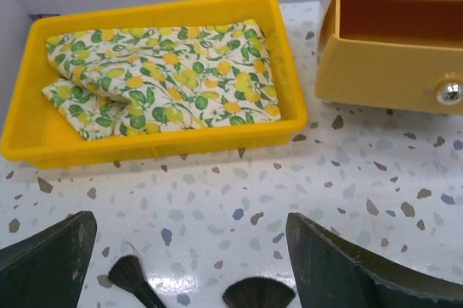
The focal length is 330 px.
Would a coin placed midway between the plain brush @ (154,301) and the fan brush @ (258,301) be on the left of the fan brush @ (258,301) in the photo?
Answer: yes
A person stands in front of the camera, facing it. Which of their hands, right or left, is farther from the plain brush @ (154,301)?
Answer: left
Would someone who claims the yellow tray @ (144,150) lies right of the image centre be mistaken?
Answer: yes
